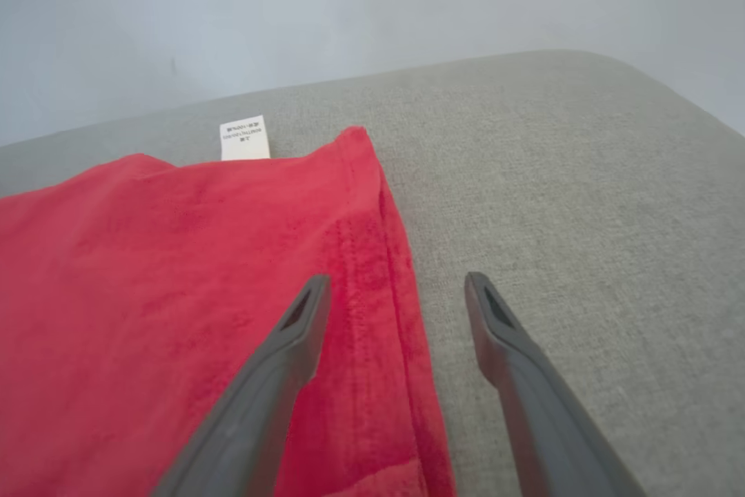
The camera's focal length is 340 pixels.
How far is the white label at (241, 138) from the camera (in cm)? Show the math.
Real span: about 2.7 cm
Edges: (220, 140), (267, 136)
Apparent span = sqrt((267 - 220)^2 + (140 - 136)^2) = 47 px
Depth = focal length * real span / apparent span = 340 * 2.7 / 47 = 19.5 cm
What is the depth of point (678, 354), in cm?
11.3
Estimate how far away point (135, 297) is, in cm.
13.2
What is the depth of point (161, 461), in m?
0.100
